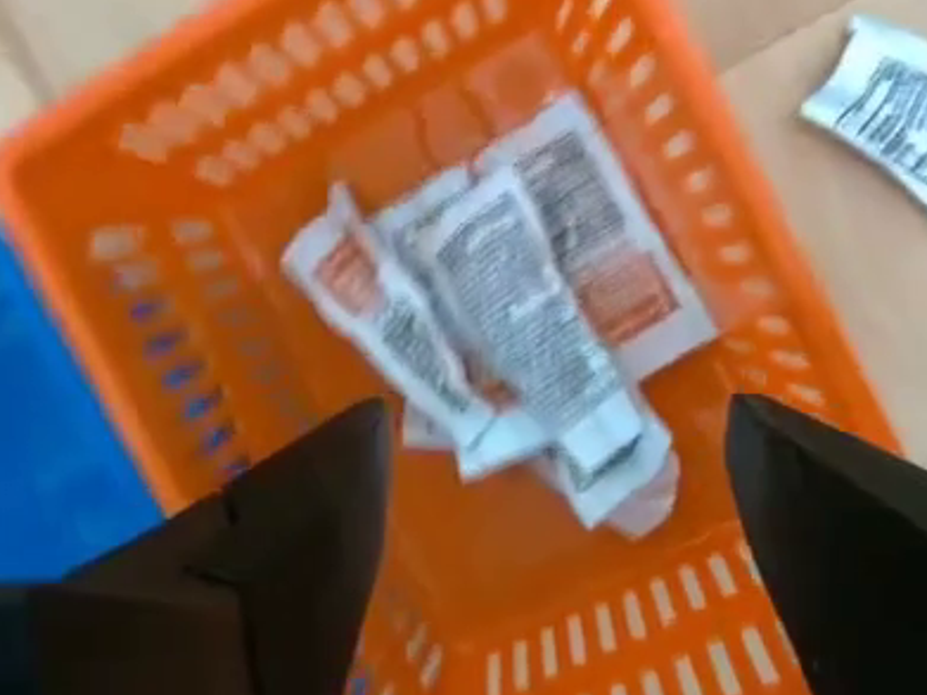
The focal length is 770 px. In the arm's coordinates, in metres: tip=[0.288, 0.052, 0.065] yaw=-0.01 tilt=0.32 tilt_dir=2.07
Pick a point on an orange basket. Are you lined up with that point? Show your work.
Orange basket: pixel (333, 390)
Going straight down, the gripper lands at: (571, 363)
Offset right in the image ≈ -0.058 m
Offset up in the image ≈ -0.011 m
Image right, in the arm's axes = (cos(yaw), sin(yaw)) = (cos(-0.01), sin(-0.01)) = (1.000, -0.010)
Image up, in the arm's axes = (-sin(yaw), cos(yaw)) = (0.010, 1.000)
Move = offset right × image right + offset up × image up = -0.058 × (1.000, -0.010) + (-0.011) × (0.010, 1.000) = (-0.058, -0.010) m
Target = tip + move = (0.288, 0.052) + (-0.058, -0.010) = (0.230, 0.042) m
Length of the move = √((-0.058)² + (-0.010)²) = 0.059 m
Lined up (within 0.02 m)? 0.059 ≥ 0.02, so no
